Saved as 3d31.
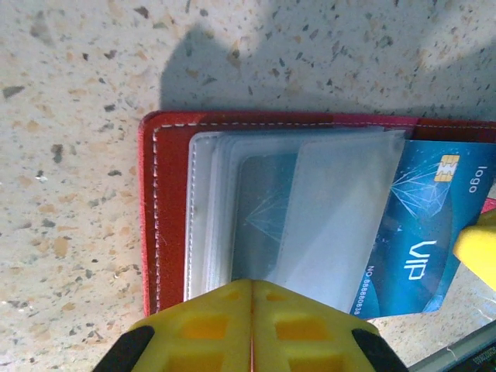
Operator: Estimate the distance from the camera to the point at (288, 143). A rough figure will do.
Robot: Approx. 0.09 m.
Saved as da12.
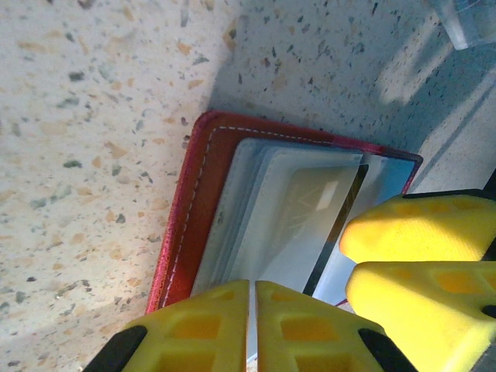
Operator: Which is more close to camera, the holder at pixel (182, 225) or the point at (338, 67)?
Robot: The holder at pixel (182, 225).
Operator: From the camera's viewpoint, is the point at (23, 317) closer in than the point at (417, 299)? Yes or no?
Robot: Yes.
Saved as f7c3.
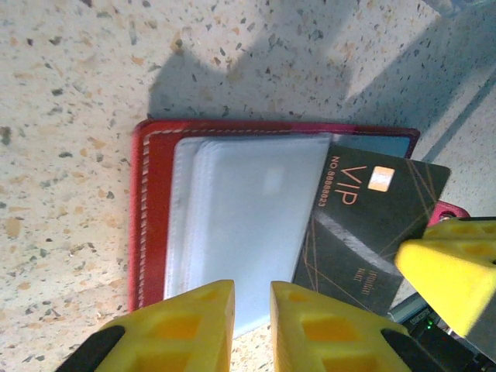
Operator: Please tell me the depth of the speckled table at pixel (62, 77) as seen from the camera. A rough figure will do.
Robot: Approx. 0.07 m.
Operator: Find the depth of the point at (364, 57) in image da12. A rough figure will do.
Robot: Approx. 0.10 m.
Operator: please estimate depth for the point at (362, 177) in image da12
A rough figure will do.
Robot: Approx. 0.13 m.
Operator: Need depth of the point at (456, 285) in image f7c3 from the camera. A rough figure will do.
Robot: Approx. 0.12 m.
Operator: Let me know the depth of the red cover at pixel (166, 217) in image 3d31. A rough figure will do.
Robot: Approx. 0.08 m.
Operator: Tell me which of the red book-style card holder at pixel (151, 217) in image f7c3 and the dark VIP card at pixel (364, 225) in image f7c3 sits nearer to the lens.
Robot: The red book-style card holder.
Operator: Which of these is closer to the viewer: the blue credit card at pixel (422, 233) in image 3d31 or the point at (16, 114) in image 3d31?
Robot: The point at (16, 114) in image 3d31.
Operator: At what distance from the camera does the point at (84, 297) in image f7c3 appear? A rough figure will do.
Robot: Approx. 0.10 m.
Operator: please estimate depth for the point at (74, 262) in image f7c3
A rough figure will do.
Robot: Approx. 0.09 m.
